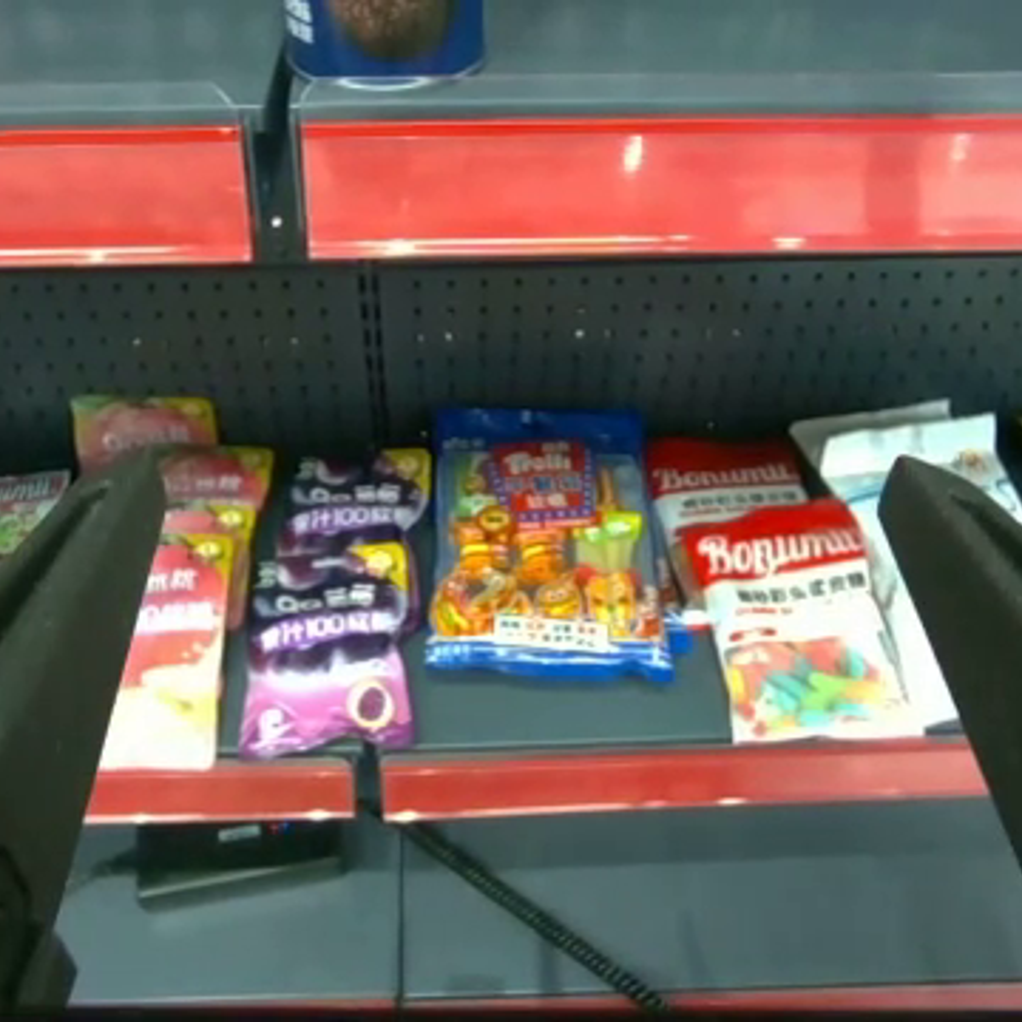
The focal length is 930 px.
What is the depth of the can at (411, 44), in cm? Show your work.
Real size ≈ 6.1 cm
Opposite edges: (288, 44), (484, 44)
Size in pixels = 484 - 288 = 196 px
Depth = focal length · real size / size in pixels = 930 · 6.1 / 196 = 28.9 cm
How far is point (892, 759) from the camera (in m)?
0.595
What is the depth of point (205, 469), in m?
0.710
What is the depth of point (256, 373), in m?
0.724
